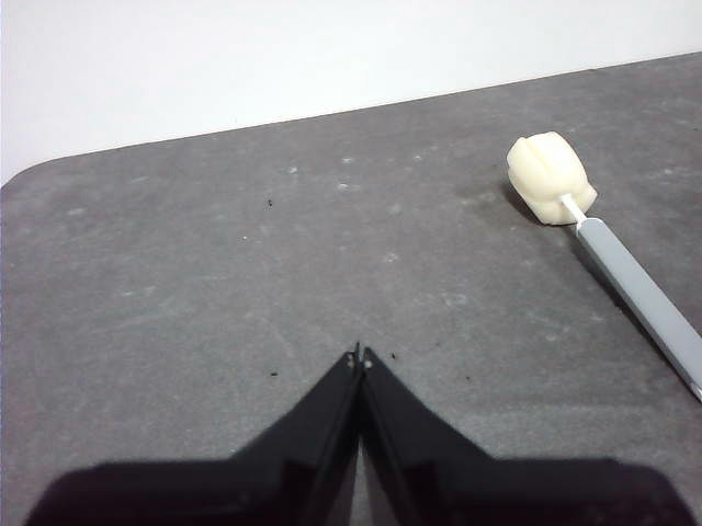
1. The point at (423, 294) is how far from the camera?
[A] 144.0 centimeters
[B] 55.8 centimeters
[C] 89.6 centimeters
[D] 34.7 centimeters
D
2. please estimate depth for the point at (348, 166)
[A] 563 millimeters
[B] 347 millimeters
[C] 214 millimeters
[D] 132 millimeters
A
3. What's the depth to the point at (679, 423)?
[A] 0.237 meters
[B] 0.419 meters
A
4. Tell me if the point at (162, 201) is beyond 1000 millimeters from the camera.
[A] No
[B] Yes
A
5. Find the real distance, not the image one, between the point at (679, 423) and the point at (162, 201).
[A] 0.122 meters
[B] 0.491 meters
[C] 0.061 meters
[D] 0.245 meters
B
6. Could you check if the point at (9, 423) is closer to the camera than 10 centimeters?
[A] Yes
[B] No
B
